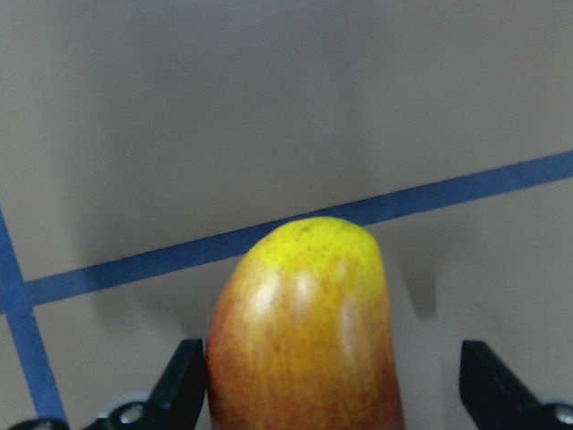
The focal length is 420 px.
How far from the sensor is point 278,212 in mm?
159

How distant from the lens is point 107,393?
0.532 feet

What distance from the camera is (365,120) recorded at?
0.16 m

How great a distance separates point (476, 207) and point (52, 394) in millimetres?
179

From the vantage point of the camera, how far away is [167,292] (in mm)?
160

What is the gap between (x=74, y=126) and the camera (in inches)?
6.04

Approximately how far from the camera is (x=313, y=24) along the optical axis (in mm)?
155

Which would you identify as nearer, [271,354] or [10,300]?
[271,354]

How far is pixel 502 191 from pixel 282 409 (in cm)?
11.5

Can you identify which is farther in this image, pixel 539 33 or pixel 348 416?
pixel 539 33

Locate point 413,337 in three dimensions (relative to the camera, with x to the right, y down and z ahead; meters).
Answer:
(0.050, 0.049, 0.166)

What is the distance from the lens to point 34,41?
150 millimetres

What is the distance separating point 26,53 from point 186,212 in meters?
0.08

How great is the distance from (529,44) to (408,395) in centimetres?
14.4

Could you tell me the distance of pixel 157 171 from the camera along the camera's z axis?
0.16 m

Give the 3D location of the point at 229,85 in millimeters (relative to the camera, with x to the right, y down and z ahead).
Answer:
(-21, -48, 155)

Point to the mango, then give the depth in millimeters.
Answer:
(305, 331), 127 millimeters

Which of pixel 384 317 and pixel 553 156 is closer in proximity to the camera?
pixel 384 317
